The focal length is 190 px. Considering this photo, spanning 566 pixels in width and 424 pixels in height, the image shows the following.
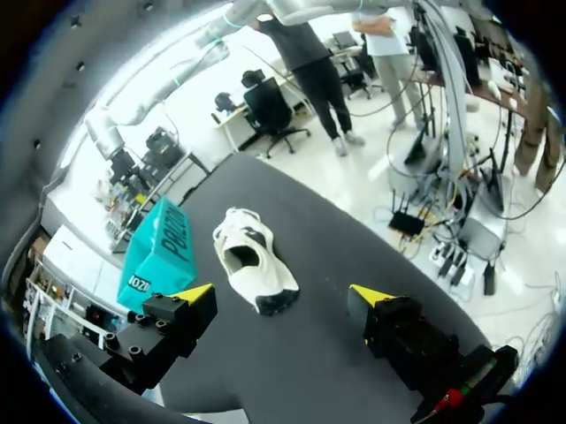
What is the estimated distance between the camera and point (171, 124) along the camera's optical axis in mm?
2325

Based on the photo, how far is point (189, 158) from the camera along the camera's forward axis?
100.25 inches

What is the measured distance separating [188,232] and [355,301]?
2.275ft

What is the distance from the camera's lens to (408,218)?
0.887m

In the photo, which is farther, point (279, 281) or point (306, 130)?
point (306, 130)

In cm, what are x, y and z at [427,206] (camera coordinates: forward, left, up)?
(83.6, -82.6, 6.0)

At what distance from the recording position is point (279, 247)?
1.330 feet

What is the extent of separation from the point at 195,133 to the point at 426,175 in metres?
3.097

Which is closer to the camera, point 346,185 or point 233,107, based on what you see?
point 346,185

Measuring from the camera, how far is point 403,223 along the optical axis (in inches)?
34.93

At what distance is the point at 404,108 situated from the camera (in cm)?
137.5

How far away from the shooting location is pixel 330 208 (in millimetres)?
398

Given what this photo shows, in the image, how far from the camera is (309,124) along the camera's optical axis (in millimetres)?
2567

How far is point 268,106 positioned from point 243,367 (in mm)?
2271

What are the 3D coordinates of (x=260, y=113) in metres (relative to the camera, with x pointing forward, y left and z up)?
(1.917, 0.264, 1.196)

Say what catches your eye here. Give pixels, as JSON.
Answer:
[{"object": "sneaker", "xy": [252, 260]}]

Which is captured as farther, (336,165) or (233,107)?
(233,107)

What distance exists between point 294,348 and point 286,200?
35.2cm
